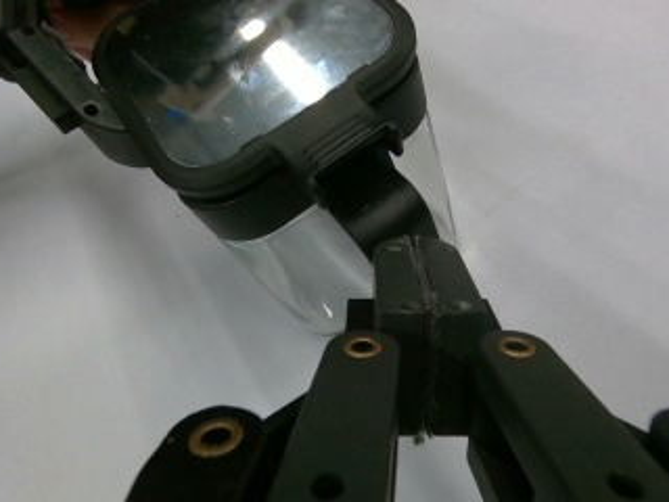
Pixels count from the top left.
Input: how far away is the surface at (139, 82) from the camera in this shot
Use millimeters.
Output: 132 mm
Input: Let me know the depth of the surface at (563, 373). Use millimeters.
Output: 63 mm
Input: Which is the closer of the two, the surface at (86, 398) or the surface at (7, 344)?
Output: The surface at (86, 398)
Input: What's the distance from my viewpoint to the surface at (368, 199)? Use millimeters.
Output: 106 mm
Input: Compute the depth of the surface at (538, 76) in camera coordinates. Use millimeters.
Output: 215 mm
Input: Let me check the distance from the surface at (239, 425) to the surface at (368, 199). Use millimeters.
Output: 61 mm
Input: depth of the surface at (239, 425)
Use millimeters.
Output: 59 mm
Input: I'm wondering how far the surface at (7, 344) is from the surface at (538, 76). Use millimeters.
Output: 295 mm
